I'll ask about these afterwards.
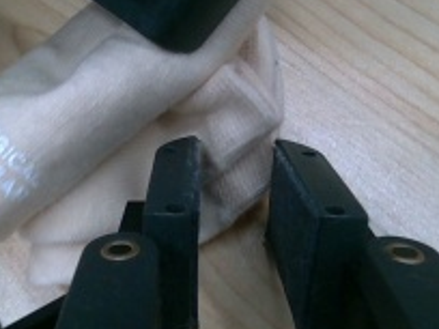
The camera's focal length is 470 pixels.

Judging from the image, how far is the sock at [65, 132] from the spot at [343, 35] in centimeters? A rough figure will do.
8 cm
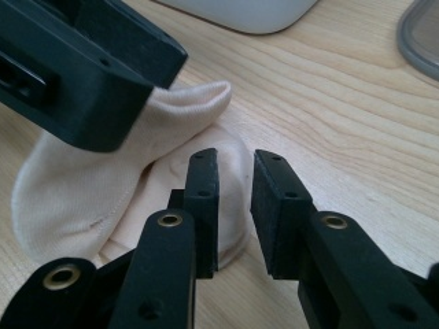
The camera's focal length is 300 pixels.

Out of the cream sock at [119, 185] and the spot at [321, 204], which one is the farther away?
The spot at [321, 204]
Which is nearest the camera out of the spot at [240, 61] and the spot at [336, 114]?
The spot at [336, 114]
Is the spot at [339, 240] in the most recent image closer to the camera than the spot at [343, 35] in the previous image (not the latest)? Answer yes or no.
Yes
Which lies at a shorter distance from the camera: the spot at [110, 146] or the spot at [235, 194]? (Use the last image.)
The spot at [110, 146]
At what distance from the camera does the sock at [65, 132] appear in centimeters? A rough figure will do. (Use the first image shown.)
9 cm
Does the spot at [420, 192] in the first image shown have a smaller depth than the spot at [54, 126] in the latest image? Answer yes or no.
No
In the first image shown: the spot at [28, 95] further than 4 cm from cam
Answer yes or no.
Yes
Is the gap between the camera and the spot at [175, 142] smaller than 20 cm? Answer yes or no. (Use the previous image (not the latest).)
Yes
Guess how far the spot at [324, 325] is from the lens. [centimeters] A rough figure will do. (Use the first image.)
7 cm
